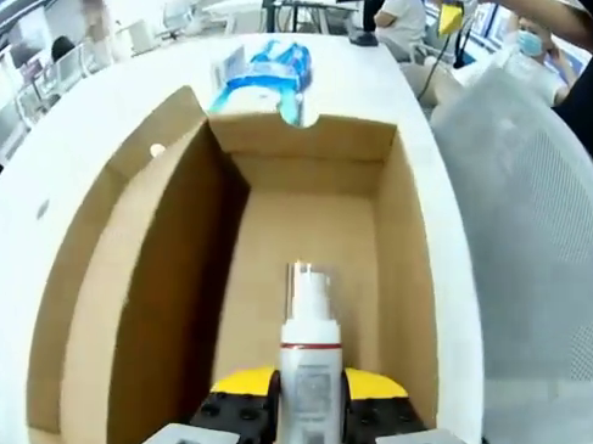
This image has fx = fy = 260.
(1) I need the actual distance from the open shoe box @ (309, 224) to the white pump bottle @ (309, 382), not the on-screen one. A rough figure will do.
Solution: 16cm.
(2) how far away is the blue wipes pack @ (267, 68) from the camera in this shot
A rough figure will do.
Solution: 36cm.
(3) Work out how far the surface at (230, 439) is from the blue wipes pack @ (267, 68). A rough figure will do.
Solution: 43cm.
(4) Find out if the open shoe box @ (309, 224) is farther than 60cm from the camera
Answer yes or no.
Solution: No.
(5) Is the surface at (343, 324) nearer to the point the photo was taken from than the white pump bottle @ (309, 382)? Answer yes or no.
Solution: No.
